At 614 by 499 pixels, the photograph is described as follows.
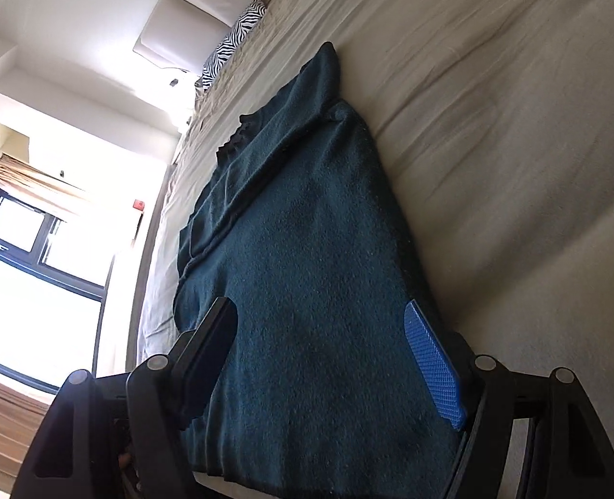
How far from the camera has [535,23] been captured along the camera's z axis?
13.5 cm

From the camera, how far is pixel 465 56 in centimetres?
19.2

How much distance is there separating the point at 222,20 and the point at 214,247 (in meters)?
1.730

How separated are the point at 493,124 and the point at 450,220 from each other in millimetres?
77

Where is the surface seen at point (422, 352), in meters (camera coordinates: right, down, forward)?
(0.039, 0.036, 0.093)

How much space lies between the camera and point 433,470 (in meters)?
0.119

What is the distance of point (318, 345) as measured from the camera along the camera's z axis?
239mm

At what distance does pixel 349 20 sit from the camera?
389 mm

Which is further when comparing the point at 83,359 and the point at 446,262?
the point at 83,359

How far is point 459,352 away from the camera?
80 millimetres

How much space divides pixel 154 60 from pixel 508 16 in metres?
2.294

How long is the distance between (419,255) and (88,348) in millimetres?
2831

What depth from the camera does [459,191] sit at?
0.176 meters

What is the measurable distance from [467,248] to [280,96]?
1.461 feet

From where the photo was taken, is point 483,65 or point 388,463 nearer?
point 388,463

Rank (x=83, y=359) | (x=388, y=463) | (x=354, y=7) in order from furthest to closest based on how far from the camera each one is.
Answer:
(x=83, y=359)
(x=354, y=7)
(x=388, y=463)

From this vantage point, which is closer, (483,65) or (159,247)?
(483,65)

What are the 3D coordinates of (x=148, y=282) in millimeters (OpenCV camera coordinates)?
(-584, 132, 991)

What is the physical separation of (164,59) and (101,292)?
209.8 centimetres

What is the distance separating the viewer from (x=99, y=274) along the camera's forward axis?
7.685ft

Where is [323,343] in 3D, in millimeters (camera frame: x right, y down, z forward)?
(13, 77, 235)

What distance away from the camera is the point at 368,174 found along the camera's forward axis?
0.759ft

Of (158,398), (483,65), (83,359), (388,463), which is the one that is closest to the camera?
(158,398)
